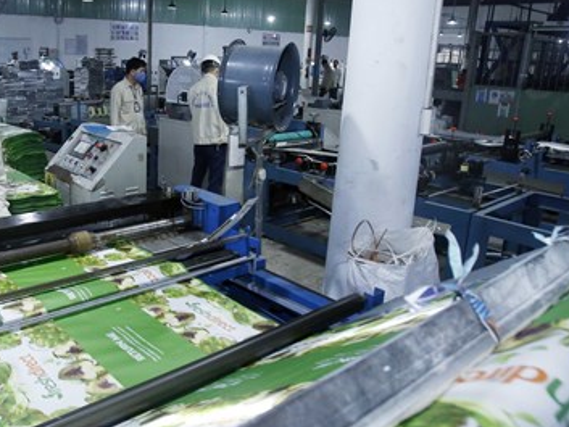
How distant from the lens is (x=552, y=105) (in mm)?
8020

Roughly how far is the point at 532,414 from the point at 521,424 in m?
0.03

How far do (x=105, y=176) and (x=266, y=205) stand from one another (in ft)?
5.88

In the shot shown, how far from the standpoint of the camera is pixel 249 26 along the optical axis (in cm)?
1902

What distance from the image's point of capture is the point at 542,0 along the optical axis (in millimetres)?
17450

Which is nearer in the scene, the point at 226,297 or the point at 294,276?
the point at 226,297

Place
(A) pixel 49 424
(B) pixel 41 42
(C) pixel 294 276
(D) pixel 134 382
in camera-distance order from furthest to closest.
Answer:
(B) pixel 41 42, (C) pixel 294 276, (D) pixel 134 382, (A) pixel 49 424

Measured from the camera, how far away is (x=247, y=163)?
522 centimetres

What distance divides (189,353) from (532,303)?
1017 mm

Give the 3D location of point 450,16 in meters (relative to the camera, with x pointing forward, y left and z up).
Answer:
(18.42, -4.99, 6.03)

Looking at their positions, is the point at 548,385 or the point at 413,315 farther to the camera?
the point at 413,315

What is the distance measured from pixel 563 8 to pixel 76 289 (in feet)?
36.2

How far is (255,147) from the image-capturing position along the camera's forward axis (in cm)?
280

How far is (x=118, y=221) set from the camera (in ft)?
7.92

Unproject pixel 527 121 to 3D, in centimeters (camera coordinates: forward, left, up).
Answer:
(825, -324, 124)

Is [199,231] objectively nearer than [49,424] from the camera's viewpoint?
No

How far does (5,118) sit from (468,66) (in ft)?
20.3

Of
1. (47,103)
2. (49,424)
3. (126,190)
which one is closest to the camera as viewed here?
(49,424)

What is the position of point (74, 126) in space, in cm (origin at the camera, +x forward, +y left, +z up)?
(643, 245, 102)

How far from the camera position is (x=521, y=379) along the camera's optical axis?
0.72m

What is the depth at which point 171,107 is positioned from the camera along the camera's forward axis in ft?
20.7

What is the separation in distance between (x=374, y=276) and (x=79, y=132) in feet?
8.96

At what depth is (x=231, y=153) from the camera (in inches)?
109
